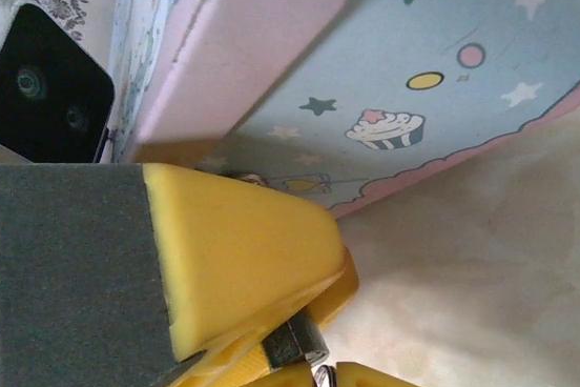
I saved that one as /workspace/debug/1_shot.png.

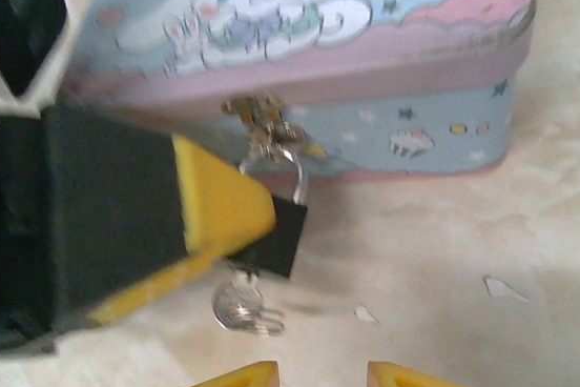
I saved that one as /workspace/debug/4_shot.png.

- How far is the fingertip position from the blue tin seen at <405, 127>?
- 9.5 centimeters
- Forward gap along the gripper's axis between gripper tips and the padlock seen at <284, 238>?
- 6.1 centimeters
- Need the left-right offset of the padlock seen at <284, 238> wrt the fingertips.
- Left: 1.3 centimeters
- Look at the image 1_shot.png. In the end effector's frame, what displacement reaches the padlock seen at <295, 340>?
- Left: 0.6 centimeters / up: 0.8 centimeters / forward: 0.6 centimeters
